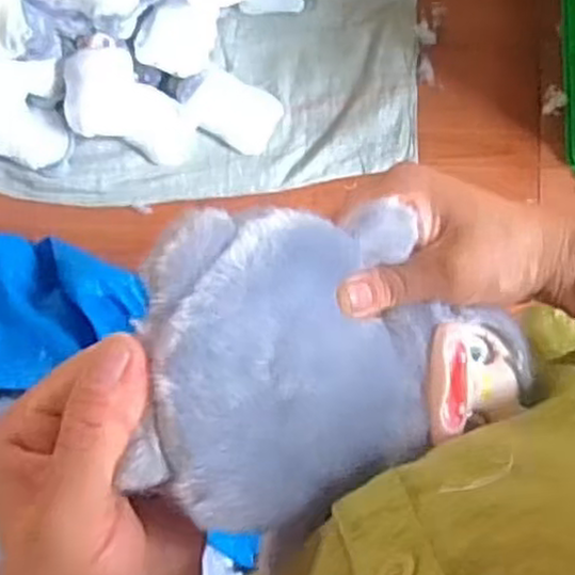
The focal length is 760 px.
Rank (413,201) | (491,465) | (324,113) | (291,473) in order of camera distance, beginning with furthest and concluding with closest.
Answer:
(324,113), (413,201), (291,473), (491,465)

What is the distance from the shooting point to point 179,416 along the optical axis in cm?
26.0

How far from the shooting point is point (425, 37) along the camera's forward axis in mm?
1333

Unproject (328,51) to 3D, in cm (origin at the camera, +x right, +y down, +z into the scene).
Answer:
(7.4, -43.2, 137.4)

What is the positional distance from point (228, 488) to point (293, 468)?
0.025 metres

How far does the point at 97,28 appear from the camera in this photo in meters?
1.258

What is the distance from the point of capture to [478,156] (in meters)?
1.400

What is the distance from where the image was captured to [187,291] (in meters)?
0.274

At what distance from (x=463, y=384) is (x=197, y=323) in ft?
0.370

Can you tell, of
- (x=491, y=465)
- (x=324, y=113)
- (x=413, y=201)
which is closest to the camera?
(x=491, y=465)

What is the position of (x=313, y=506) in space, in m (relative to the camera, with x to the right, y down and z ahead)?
(0.011, 0.077, 0.285)

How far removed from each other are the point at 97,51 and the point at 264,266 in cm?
112.0

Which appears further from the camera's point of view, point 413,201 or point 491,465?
point 413,201

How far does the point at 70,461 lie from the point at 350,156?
116.6 cm

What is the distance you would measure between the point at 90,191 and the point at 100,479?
1.236 m

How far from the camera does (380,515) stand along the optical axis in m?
0.256

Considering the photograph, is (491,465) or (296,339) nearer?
(491,465)

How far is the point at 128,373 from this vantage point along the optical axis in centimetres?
26.2

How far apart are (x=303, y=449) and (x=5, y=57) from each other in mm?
1187

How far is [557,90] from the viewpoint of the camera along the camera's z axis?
1.322 meters

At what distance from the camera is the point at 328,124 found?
4.491 feet

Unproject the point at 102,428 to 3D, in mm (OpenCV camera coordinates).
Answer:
(-54, 42, 256)

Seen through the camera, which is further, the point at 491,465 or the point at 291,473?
the point at 291,473
